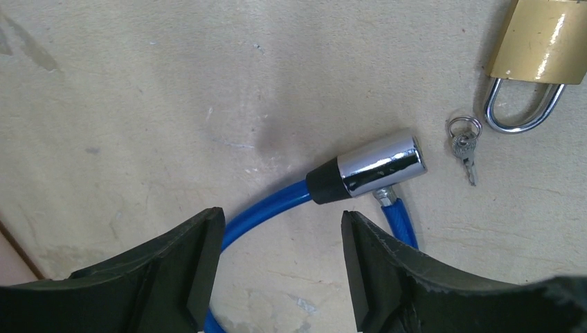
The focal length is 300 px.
Distance from the fingertips to the key seen at (463,148): 101 millimeters.
Along the tool axis, the small brass padlock seen at (538,55) sits beyond the tool tip by 35 millimeters.
The side-to-side move that centers the gripper on the small brass padlock seen at (538,55) is 108 millimeters to the right.
